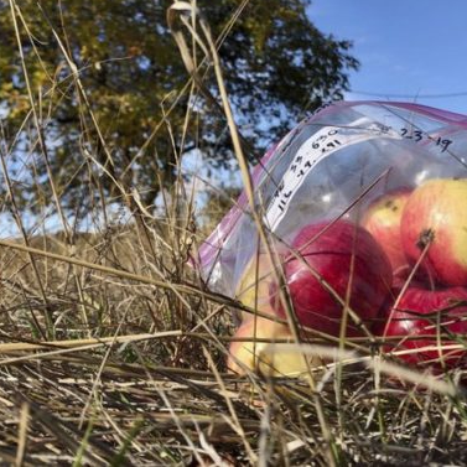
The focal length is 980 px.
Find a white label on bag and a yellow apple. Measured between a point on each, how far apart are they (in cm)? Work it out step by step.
White label on bag: pixel (315, 156), depth ≈ 68.1 cm
Yellow apple: pixel (265, 356), depth ≈ 54.7 cm
Offset in the image plane ≈ 11.7 cm
Depth offset = 68.1 - 54.7 = 13.4 cm
Straight-line distance = sqrt(offset in the image plane^2 + depth offset^2) = sqrt(11.7^2 + 13.4^2) = 17.8 cm
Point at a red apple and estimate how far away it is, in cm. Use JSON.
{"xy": [460, 232], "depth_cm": 59.1}
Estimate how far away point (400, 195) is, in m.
0.651
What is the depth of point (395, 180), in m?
0.670
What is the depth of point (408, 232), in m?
0.620
